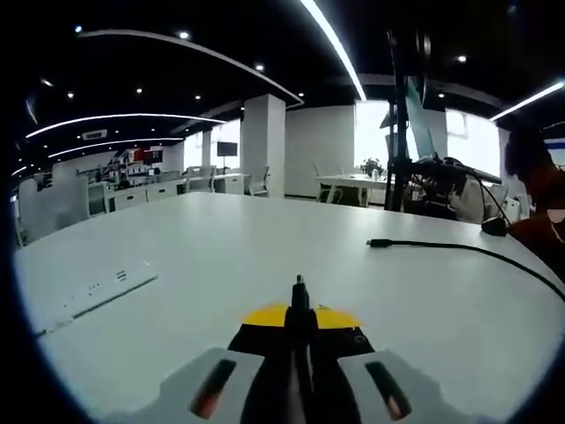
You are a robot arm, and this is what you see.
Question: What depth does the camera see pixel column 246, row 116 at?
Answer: About 3.777 metres

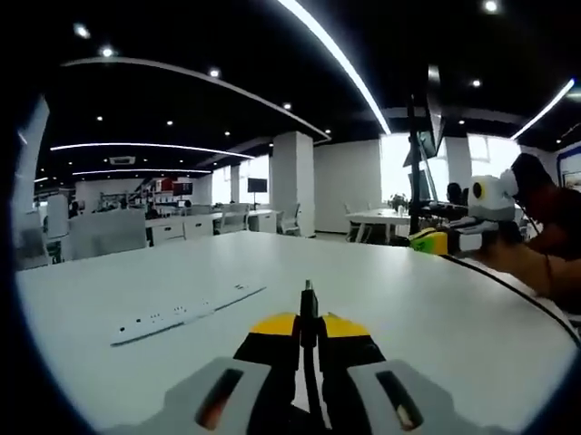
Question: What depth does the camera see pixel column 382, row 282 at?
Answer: About 0.339 metres

